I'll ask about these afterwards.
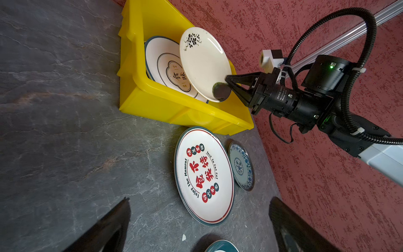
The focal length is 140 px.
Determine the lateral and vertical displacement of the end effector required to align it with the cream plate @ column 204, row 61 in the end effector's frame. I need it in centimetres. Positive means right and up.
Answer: [+1.4, +6.5]
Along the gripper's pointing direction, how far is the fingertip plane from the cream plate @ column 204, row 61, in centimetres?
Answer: 27.3
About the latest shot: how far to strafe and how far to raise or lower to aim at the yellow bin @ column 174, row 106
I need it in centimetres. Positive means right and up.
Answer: [-4.1, +0.4]
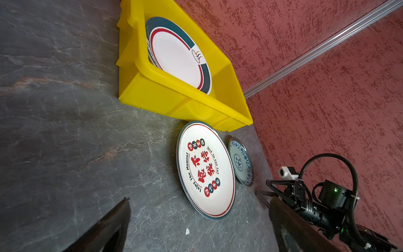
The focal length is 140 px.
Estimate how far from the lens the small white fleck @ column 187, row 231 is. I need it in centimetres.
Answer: 23.5
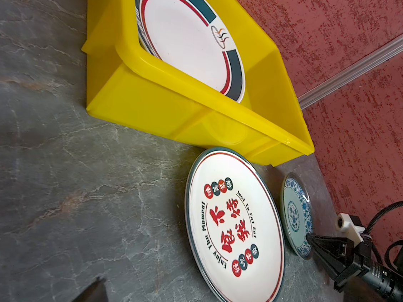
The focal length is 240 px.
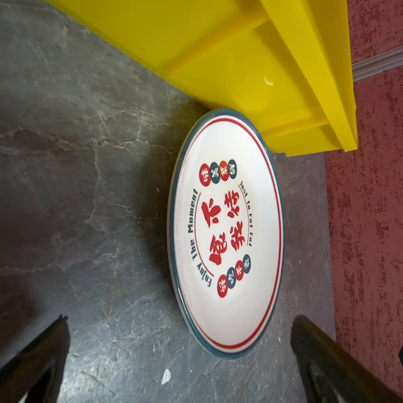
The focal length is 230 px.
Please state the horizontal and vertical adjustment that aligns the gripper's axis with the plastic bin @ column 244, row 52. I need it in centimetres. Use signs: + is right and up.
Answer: [+4.1, +10.1]
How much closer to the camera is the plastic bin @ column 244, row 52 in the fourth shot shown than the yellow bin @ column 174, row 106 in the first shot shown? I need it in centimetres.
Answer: 10.9
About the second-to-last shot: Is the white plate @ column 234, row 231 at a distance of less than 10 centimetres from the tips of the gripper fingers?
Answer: no
